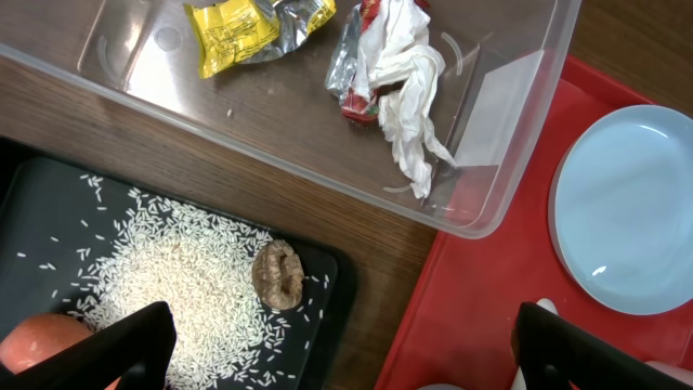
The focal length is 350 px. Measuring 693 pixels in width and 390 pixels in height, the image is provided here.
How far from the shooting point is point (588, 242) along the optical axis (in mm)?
320

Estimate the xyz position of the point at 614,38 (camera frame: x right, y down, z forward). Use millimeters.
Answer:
(253, -149, 328)

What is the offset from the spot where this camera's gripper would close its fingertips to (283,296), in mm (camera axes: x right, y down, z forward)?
(-44, 37, 154)

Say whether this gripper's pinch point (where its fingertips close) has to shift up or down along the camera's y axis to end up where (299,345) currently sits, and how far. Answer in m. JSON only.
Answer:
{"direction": "down", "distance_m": 0.086}

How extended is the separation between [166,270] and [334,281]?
0.128m

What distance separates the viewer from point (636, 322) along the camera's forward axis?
330mm

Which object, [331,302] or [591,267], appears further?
[591,267]

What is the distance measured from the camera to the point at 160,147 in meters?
0.268

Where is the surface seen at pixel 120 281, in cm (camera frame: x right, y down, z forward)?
(-16.9, 6.3, 26.0)

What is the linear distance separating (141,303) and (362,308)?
169mm

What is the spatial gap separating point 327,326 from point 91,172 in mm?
216

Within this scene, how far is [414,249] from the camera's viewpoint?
0.298 meters

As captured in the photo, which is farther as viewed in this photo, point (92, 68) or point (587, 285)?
point (587, 285)

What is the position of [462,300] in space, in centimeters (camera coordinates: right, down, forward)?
(10.0, 9.0, 30.3)

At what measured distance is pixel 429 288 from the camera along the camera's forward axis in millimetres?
298

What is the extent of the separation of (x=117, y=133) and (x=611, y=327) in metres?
0.459

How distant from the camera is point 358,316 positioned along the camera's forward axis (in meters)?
0.292

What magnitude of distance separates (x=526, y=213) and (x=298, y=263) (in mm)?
206

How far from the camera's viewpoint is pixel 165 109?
0.882 feet

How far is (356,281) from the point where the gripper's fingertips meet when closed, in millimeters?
200

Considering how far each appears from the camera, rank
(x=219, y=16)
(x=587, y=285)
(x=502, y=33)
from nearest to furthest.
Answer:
(x=219, y=16) < (x=502, y=33) < (x=587, y=285)

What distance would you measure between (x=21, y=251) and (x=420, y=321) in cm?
30.8

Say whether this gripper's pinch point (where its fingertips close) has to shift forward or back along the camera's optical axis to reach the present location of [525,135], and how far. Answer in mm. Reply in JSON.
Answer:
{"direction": "forward", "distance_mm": 114}

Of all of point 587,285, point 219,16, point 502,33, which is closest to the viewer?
point 219,16

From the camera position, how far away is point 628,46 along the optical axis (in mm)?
330

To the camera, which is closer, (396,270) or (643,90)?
(396,270)

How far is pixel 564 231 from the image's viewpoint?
316 mm
